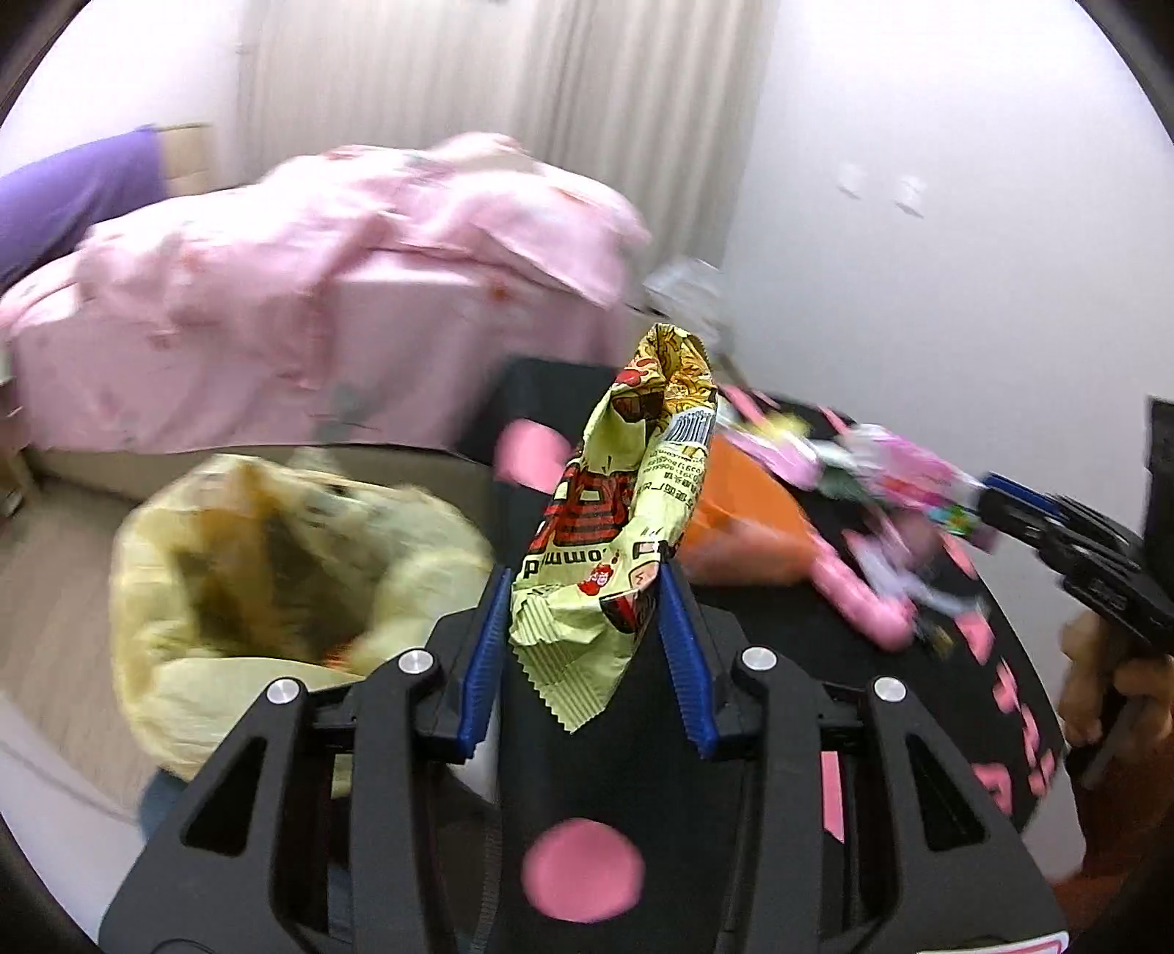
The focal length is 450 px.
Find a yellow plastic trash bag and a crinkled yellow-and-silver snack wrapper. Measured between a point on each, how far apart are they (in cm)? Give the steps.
Yellow plastic trash bag: pixel (258, 571), depth ≈ 25.5 cm
Crinkled yellow-and-silver snack wrapper: pixel (585, 594), depth ≈ 10.5 cm
Gap across the image ≈ 23.5 cm
Depth gap = 25.5 − 10.5 = 15.0 cm
Straight-line distance = √(gap across the image² + depth gap²) = √(23.5² + 15.0²) = 27.9 cm
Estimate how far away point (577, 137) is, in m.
1.74
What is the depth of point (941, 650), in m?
0.24
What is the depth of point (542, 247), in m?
0.47
